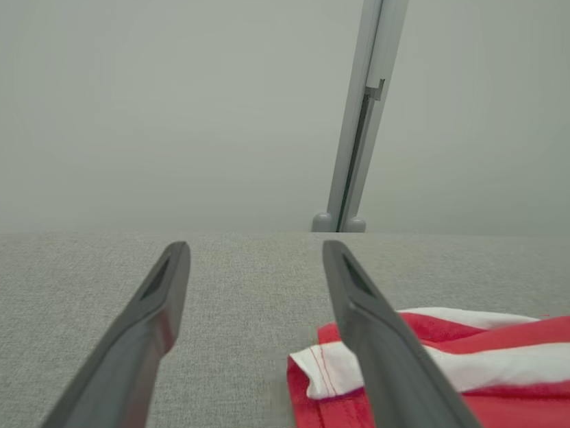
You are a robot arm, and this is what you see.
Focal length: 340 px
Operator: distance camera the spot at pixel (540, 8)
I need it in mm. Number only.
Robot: 563
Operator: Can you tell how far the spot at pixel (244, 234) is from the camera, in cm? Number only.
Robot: 37.1
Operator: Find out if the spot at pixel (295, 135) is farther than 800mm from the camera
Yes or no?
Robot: No
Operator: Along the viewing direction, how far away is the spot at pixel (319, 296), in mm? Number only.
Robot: 270
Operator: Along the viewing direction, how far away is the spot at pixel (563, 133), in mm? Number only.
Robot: 668
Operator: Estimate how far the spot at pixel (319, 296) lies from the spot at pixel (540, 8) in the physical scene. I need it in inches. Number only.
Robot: 24.9
